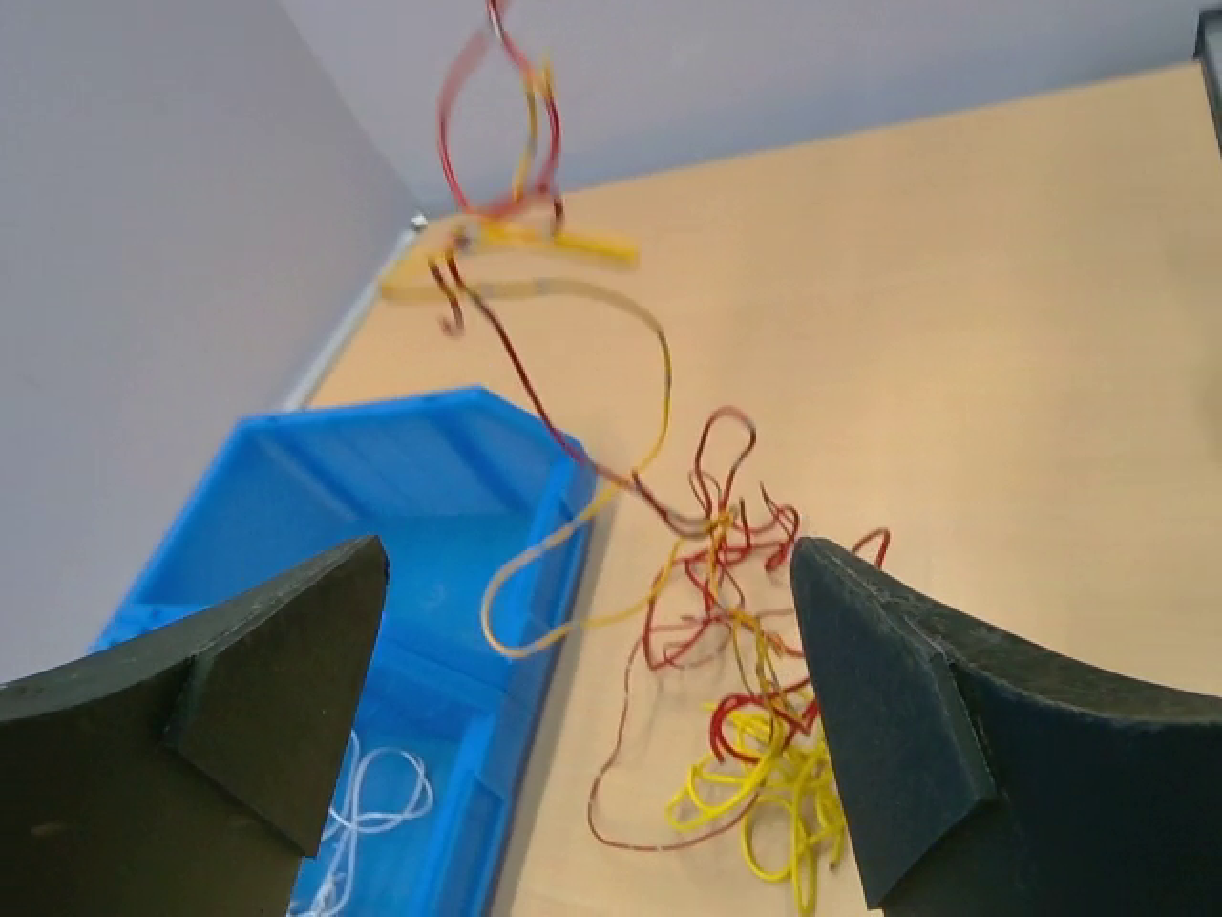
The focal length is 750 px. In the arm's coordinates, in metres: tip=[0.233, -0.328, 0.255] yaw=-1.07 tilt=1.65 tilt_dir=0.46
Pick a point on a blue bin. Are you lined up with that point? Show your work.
Blue bin: pixel (451, 476)
Where the gripper would land, going straight down: (836, 872)
Error right in the image ≈ -0.184 m
Error up in the image ≈ 0.239 m
Image right, in the arm's axes = (cos(yaw), sin(yaw)) = (cos(-1.07), sin(-1.07)) = (0.480, -0.877)
Image up, in the arm's axes = (-sin(yaw), cos(yaw)) = (0.877, 0.480)
Move = error right × image right + error up × image up = -0.184 × (0.480, -0.877) + 0.239 × (0.877, 0.480) = (0.121, 0.276) m
Target = tip + move = (0.233, -0.328) + (0.121, 0.276) = (0.354, -0.052) m
Length of the move = √(0.121² + 0.276²) = 0.301 m
Lined up (within 0.02 m)? 0.301 ≥ 0.02, so no
